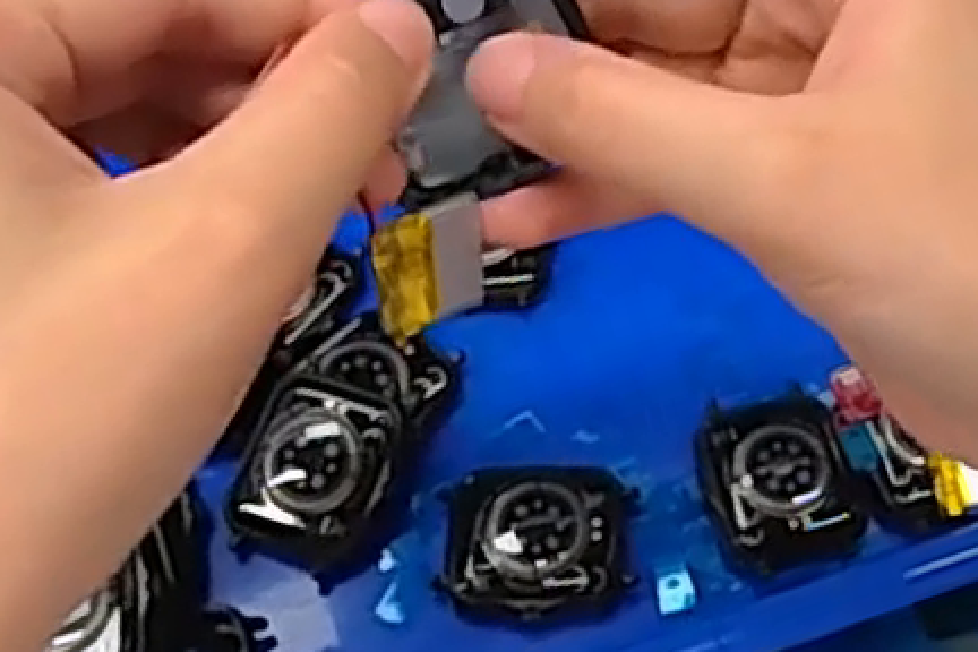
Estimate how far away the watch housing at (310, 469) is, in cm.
33.8
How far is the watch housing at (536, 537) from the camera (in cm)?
33.5
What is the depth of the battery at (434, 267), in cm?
21.7
